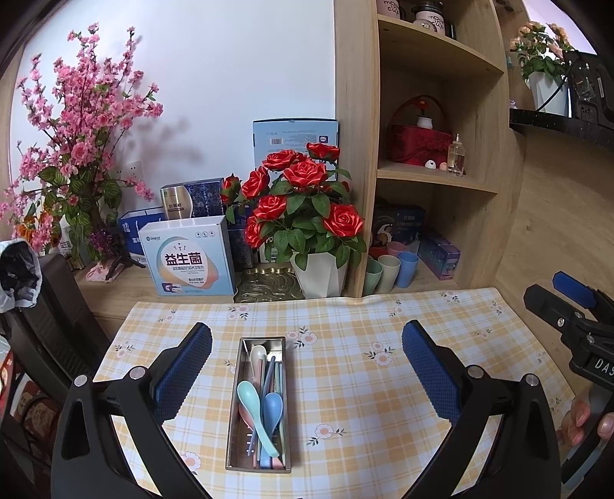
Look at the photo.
What's the distance from my viewpoint to the gold tray seen at <268, 286>? around 29.4 inches
Distance of the yellow checked tablecloth seen at <345, 384> from the lens? around 16.3 inches
Given the spot at <180, 202> and the teal spoon seen at <253, 407>, return the one closer to the camera. the teal spoon seen at <253, 407>
The wooden shelf seen at <433, 177> is how far from the camera? around 18.8 inches
